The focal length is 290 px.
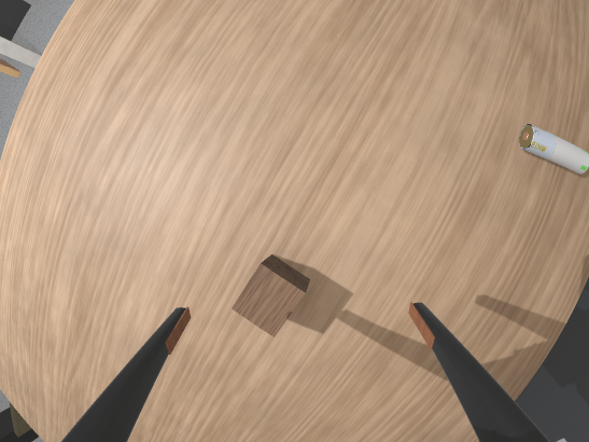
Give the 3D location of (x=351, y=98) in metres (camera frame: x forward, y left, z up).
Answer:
(0.196, -0.041, 0.088)

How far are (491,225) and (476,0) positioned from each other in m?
0.202

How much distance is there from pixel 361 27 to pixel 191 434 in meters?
0.400

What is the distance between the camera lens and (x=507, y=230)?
18.4 cm

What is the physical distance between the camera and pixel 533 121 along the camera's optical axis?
0.176m

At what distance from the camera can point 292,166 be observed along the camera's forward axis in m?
0.204

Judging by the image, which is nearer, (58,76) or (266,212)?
(266,212)

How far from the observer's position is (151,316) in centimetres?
22.5

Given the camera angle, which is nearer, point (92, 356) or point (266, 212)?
point (266, 212)

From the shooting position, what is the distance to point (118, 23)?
0.220 m

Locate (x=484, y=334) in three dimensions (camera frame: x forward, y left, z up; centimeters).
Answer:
(19.0, -15.1, -9.2)

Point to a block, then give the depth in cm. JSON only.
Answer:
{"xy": [271, 294], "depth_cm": 17.4}

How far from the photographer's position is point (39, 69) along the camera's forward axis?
0.239 m

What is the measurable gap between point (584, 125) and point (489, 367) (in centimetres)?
23.5

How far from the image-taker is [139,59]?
0.712 ft

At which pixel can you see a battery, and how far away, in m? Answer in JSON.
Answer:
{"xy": [554, 149], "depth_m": 0.157}

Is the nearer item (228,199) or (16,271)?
(228,199)

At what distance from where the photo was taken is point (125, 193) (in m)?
0.223

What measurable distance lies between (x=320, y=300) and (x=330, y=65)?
0.173m
